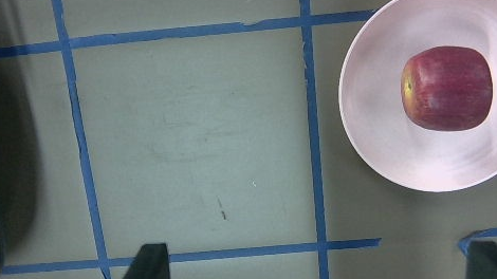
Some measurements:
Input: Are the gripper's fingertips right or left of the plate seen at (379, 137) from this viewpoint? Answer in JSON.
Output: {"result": "left"}
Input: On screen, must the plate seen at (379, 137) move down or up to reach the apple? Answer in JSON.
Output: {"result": "up"}
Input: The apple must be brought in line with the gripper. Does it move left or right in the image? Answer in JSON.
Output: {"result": "left"}
